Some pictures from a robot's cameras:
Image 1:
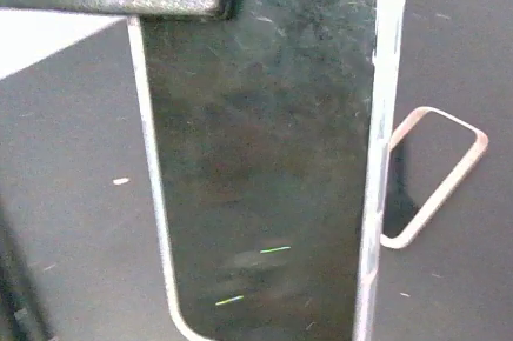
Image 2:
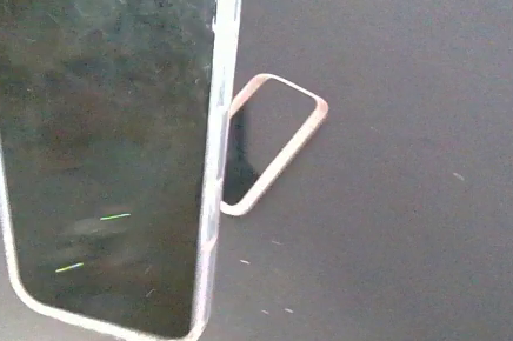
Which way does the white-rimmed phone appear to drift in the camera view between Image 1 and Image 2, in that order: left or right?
Left
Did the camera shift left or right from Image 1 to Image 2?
Right
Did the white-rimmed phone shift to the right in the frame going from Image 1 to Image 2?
No
